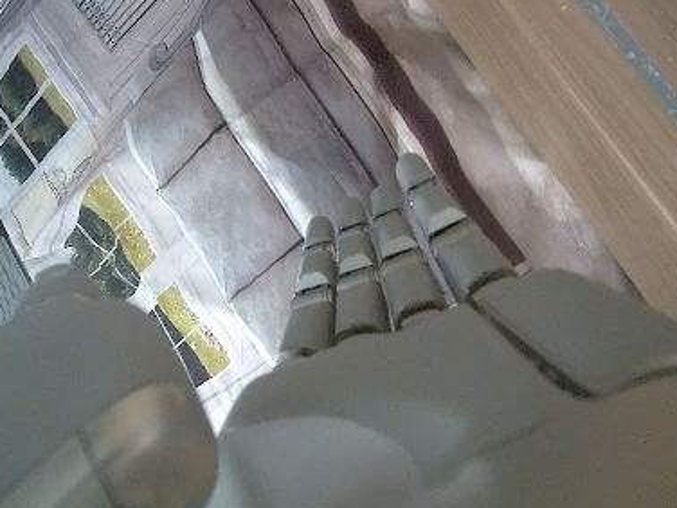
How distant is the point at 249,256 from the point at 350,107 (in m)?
0.234

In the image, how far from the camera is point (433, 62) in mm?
539

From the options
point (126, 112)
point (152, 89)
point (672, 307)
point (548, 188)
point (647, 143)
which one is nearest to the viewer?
point (647, 143)

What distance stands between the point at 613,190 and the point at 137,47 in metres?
0.715

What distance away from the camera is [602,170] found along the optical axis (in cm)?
39.9

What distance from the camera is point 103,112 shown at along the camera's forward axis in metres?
0.684

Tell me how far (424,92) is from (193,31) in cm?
34.8

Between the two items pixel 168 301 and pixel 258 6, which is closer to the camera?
pixel 258 6

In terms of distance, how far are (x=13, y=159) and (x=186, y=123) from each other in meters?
0.434

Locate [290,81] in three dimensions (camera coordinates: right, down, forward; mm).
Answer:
(-67, -218, 547)

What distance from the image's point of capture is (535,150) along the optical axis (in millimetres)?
523

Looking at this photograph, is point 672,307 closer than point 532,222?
Yes

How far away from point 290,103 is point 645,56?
392 millimetres

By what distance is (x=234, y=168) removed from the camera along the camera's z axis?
0.555 m

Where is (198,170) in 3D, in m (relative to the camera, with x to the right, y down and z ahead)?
(-0.199, -0.110, 0.563)

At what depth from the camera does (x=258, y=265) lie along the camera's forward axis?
22.07 inches

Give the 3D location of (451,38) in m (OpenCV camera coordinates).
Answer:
(0.150, -0.266, 0.541)

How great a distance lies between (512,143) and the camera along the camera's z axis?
53.3 cm

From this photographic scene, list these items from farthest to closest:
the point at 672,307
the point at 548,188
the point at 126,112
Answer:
the point at 126,112 > the point at 548,188 > the point at 672,307

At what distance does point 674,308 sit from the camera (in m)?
0.444

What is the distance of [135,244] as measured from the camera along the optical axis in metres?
0.606

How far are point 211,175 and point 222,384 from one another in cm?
29.8

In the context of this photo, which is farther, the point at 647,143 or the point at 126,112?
the point at 126,112
